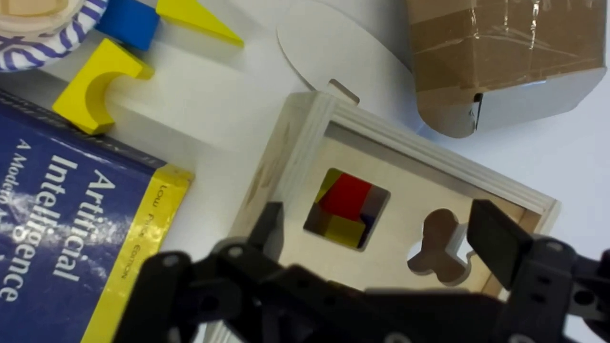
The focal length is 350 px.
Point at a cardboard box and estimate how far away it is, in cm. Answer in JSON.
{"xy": [505, 43], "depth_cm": 25.0}
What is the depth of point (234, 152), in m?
0.284
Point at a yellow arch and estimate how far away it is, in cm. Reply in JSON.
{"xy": [98, 85], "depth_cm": 24.5}
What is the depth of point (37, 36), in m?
0.237
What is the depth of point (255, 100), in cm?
27.9
